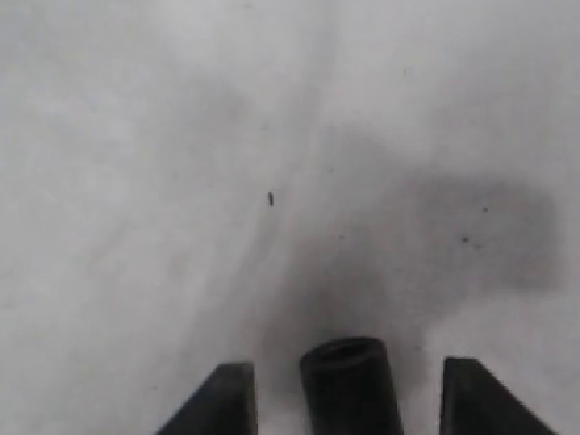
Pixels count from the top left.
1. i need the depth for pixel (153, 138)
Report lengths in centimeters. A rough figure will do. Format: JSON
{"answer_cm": 13}
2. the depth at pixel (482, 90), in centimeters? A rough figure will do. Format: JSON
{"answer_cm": 13}
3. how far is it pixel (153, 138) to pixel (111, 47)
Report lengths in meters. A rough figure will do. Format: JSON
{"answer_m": 0.02}
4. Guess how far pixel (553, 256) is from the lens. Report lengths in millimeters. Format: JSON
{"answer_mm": 139}
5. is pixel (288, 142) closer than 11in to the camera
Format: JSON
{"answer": true}
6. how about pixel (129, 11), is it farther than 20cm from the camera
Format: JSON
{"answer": false}
